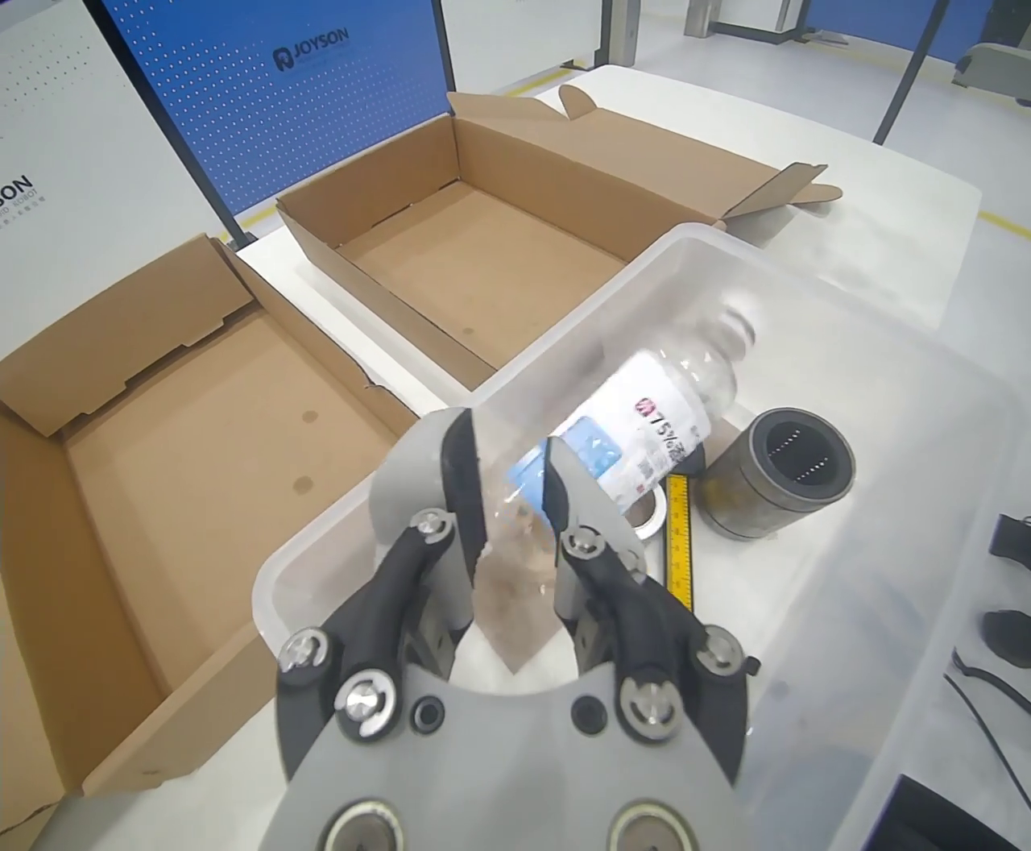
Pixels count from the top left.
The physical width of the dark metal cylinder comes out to 0.051 m.
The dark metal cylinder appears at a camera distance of 0.171 m.
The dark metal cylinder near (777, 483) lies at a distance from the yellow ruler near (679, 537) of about 0.071 m.
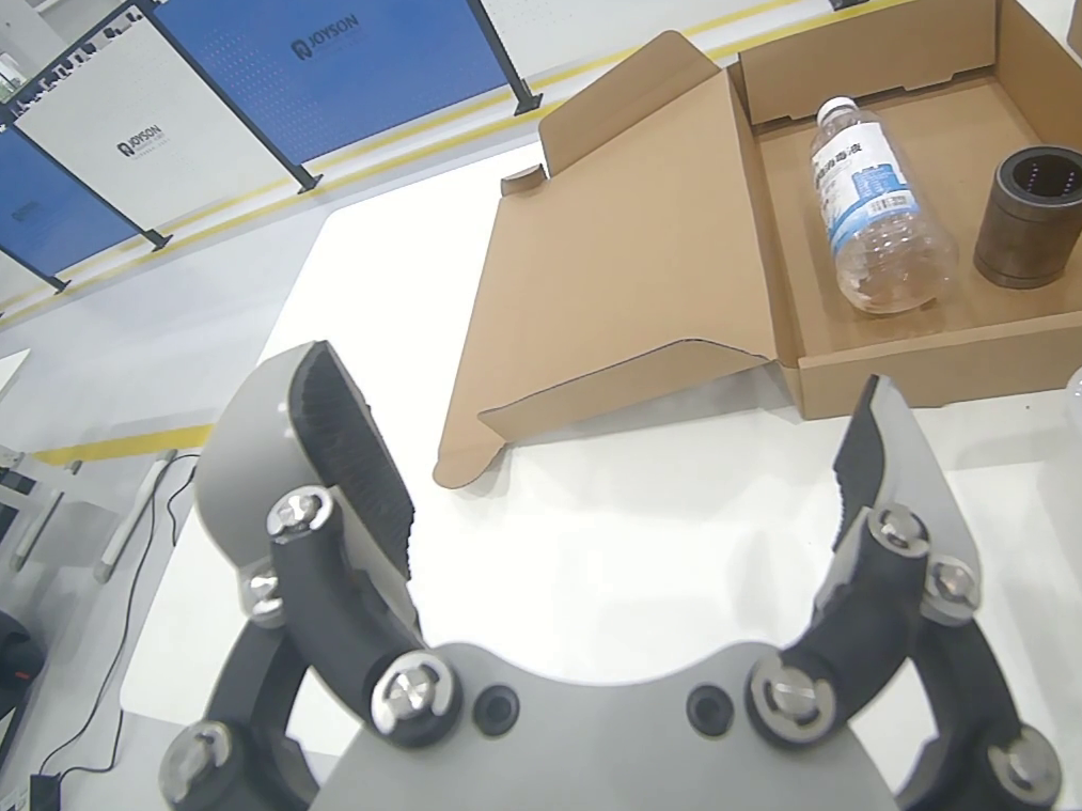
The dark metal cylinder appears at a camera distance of 0.265 m.
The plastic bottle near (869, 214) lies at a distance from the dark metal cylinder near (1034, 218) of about 0.083 m.
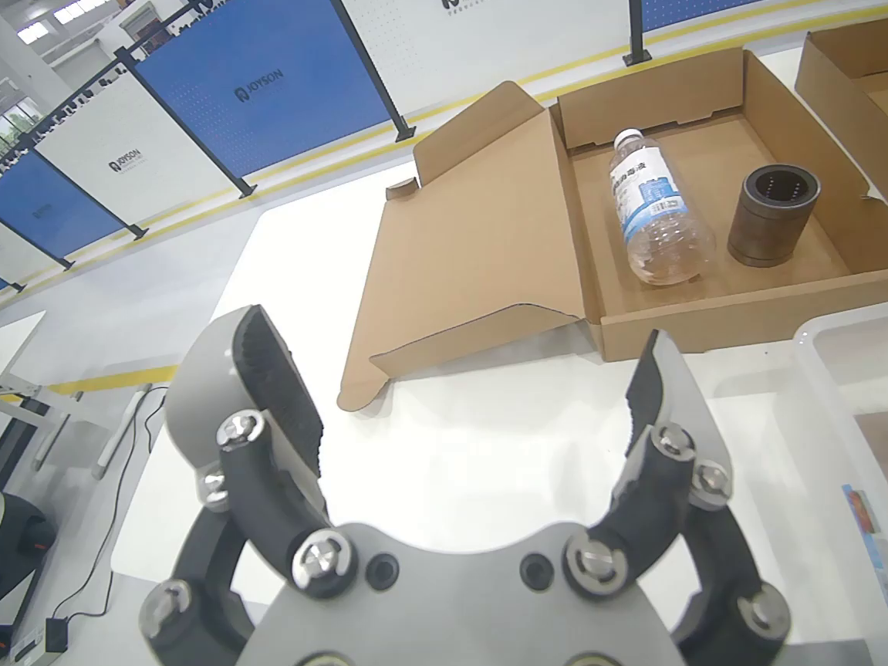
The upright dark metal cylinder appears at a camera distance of 0.263 m.
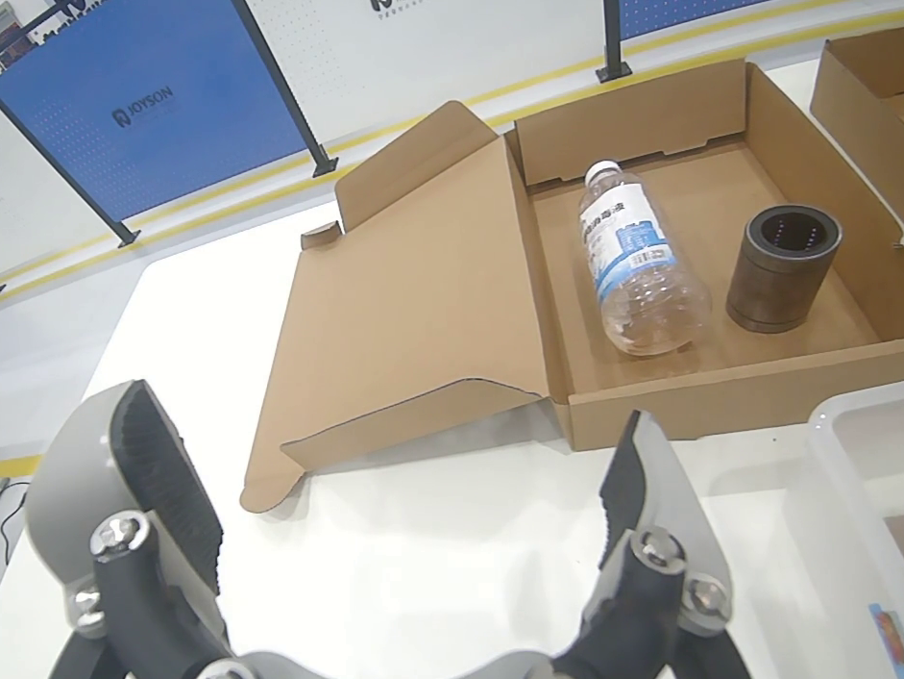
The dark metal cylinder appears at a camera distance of 0.264 m.
